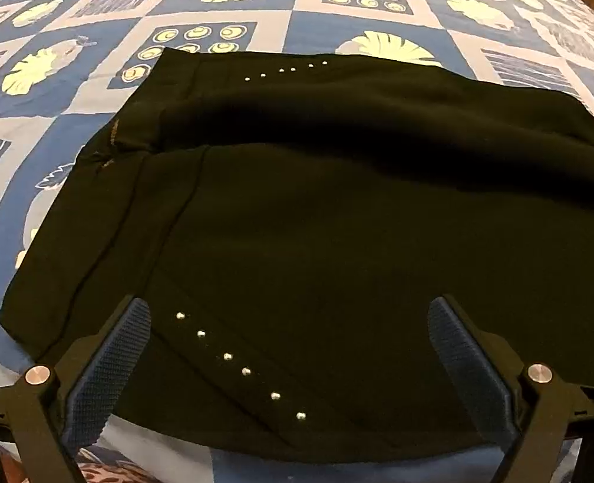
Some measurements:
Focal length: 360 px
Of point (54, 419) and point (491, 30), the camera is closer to point (54, 419).
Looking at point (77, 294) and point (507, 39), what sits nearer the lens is point (77, 294).
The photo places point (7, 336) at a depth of 7.0 inches.
